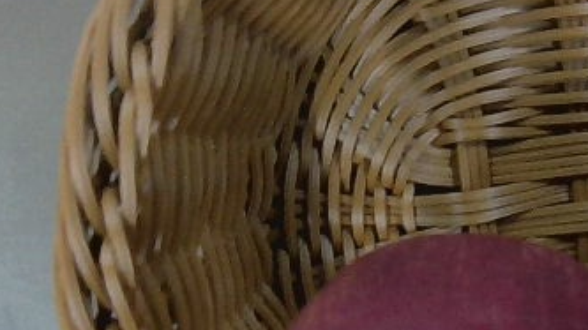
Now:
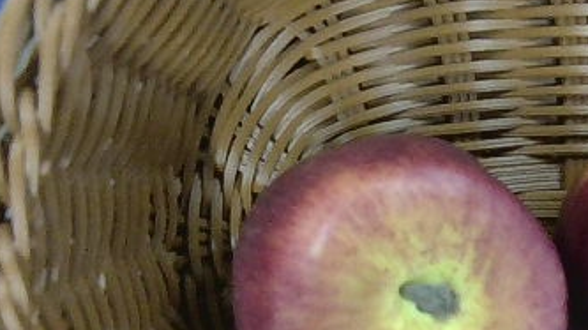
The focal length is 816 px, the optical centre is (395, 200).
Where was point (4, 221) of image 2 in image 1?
[109, 185]
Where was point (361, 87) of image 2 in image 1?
[470, 52]
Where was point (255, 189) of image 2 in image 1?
[355, 160]
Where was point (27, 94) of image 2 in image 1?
[140, 47]
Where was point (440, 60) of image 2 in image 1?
[556, 24]
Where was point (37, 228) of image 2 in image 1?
[145, 193]
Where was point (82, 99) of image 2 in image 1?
[193, 56]
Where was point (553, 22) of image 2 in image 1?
out of view
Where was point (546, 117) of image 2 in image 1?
out of view
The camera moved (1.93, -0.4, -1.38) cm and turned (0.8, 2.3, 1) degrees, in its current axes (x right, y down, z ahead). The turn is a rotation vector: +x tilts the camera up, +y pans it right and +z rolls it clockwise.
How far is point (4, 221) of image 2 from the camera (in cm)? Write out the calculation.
In image 1: (109, 185)
Lens distortion: small
With the camera's turn undone = (109, 185) rotated by (-0.8, -2.3, -1) degrees = (72, 202)
Disparity in x = 72 - 4 = 68 px
Pixels from centre = 72 - 395 = -323 px
Depth = (focal length * move right - pixels from centre * move ahead) / disparity = (816 * 1.93 - (-323) * (-1.38)) / 68 = (1574.88 - 445.74) / 68 = 1129.14 / 68 = 16.6 cm
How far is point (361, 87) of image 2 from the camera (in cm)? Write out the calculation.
In image 1: (470, 52)
Lens distortion: small
With the camera's turn undone = (470, 52) rotated by (-0.8, -2.3, -1) degrees = (434, 63)
Disparity in x = 434 - 361 = 73 px
Pixels from centre = 434 - 395 = 39 px
Depth = (focal length * move right - pixels from centre * move ahead) / disparity = (816 * 1.93 - 39 * (-1.38)) / 73 = (1574.88 - (-53.82)) / 73 = 1628.7 / 73 = 22.3 cm
